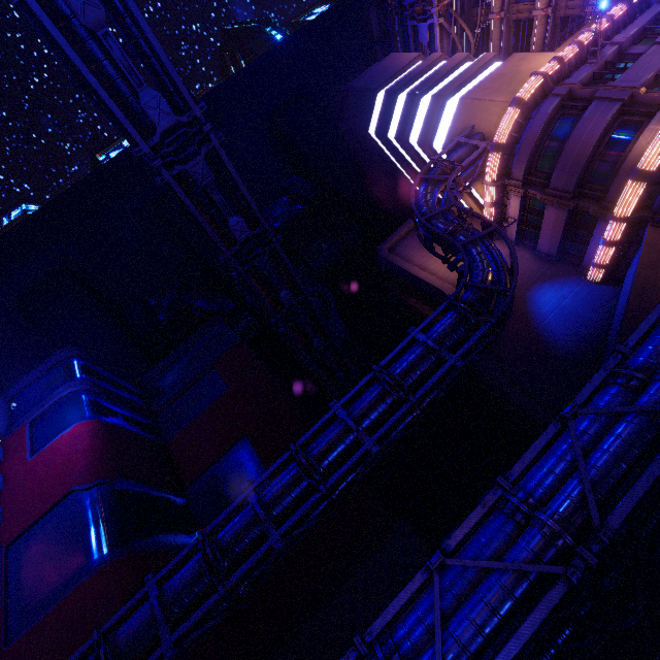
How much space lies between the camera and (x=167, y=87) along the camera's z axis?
1095 centimetres

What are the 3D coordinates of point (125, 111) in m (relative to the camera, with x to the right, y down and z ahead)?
(-6.70, -7.14, 10.80)

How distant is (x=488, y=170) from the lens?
21656 mm

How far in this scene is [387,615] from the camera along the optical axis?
7.66 m

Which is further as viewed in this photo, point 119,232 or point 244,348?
point 119,232

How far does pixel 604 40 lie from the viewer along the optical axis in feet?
66.0

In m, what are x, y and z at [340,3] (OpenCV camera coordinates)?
(2.09, -62.93, 63.62)

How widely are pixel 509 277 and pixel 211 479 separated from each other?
82.3 ft

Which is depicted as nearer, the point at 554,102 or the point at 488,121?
the point at 554,102

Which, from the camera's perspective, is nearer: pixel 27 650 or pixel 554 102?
pixel 27 650

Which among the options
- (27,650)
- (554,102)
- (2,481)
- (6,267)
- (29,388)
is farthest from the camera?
(6,267)

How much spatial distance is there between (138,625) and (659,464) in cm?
1769

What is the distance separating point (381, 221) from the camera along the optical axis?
2119 inches

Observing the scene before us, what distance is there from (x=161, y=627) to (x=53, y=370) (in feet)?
80.7

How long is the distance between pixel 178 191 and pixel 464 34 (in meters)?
42.8

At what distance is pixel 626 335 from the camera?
1426cm

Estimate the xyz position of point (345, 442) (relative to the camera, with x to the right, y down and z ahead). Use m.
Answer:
(0.68, 4.83, 14.12)

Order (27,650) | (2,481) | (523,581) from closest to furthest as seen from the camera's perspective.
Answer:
(523,581), (27,650), (2,481)

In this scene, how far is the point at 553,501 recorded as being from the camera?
7910mm

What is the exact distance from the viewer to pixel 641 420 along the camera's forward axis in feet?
26.5

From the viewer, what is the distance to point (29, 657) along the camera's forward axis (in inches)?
595

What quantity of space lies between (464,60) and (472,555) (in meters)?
34.0

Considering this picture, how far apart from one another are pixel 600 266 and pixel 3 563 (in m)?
38.6
